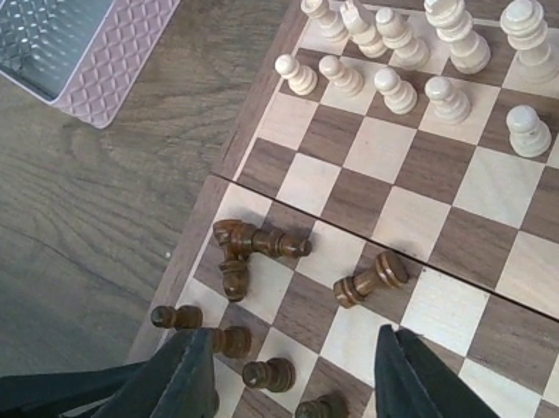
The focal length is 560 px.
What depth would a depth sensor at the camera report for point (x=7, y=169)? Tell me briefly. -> Approximately 510 mm.
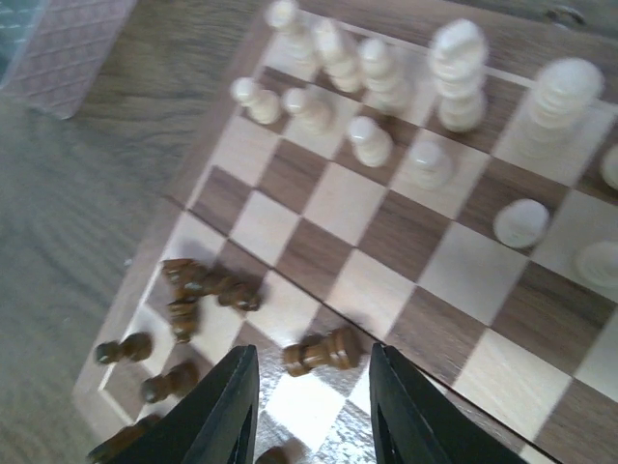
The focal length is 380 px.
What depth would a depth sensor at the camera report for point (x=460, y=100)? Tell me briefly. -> Approximately 135 mm.
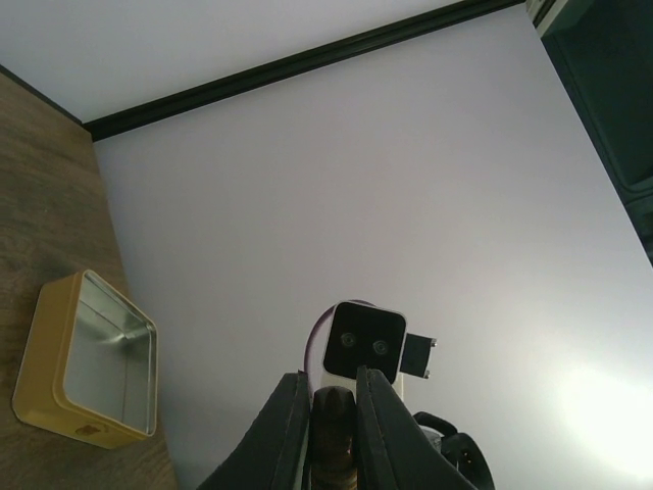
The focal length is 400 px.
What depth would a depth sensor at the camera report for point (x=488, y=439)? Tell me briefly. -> Approximately 712 mm.
